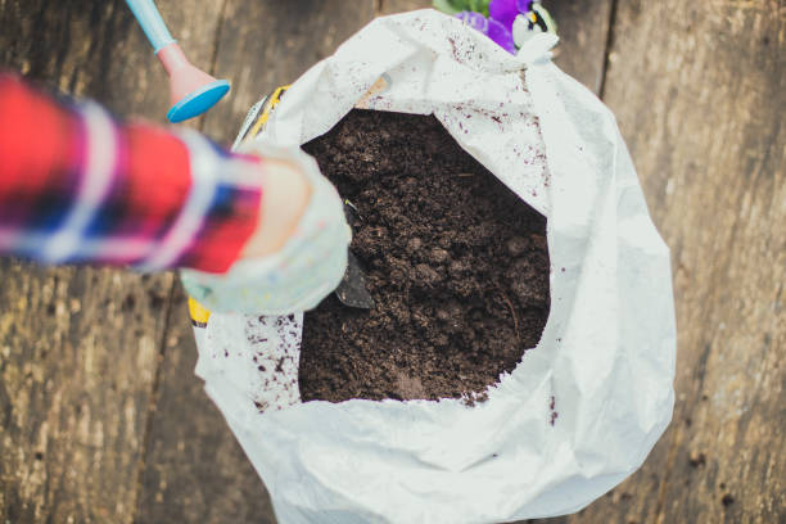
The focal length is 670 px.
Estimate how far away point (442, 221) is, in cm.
72.6
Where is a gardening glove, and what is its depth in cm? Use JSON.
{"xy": [289, 262], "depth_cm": 49.1}
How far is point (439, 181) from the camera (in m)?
0.73
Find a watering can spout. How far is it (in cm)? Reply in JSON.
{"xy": [189, 85], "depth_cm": 71.4}
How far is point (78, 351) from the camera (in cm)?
90.4
